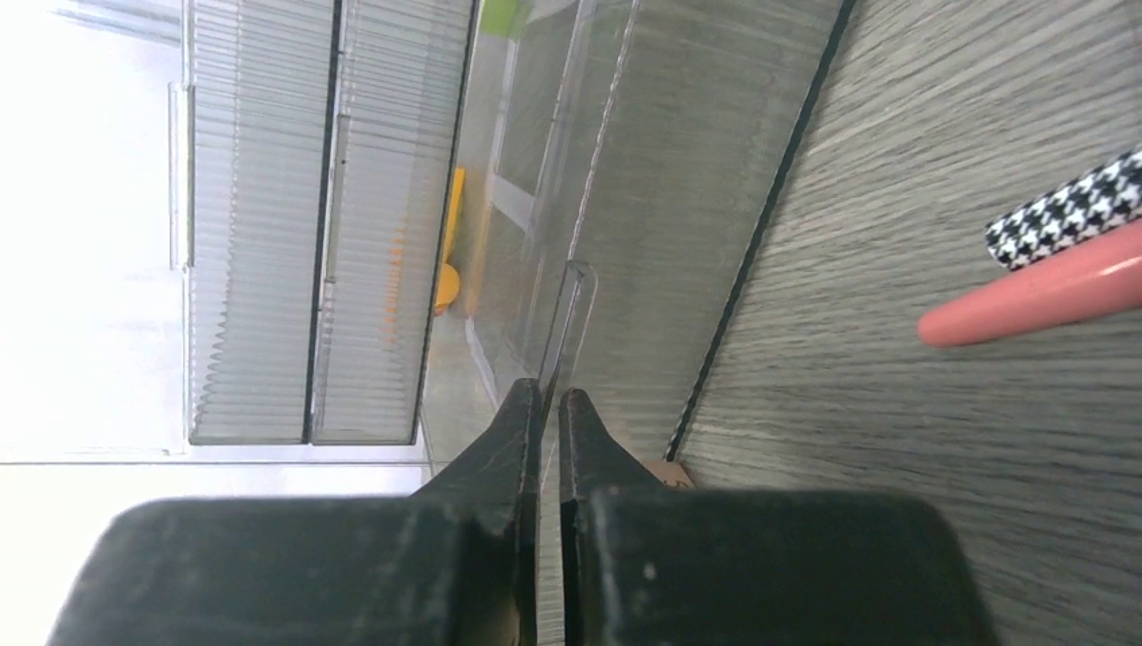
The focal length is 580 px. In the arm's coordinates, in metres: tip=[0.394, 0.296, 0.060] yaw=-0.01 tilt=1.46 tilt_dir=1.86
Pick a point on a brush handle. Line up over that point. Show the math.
Brush handle: at (1080, 285)
Spot straight below the gripper: (708, 415)
Offset right in the picture ≈ 0.097 m
Offset up in the picture ≈ -0.004 m
Picture right, in the arm's axes = (cos(yaw), sin(yaw)) = (cos(-0.01), sin(-0.01)) = (1.000, -0.010)
Picture up, in the arm's axes = (-sin(yaw), cos(yaw)) = (0.010, 1.000)
Move = offset right × picture right + offset up × picture up = 0.097 × (1.000, -0.010) + (-0.004) × (0.010, 1.000) = (0.097, -0.005) m
Goal = tip + move = (0.394, 0.296) + (0.097, -0.005) = (0.491, 0.291) m
Length of the move = √(0.097² + (-0.005)²) = 0.097 m
Lined up before the move (within 0.02 m)? 0.097 ≥ 0.02, so no
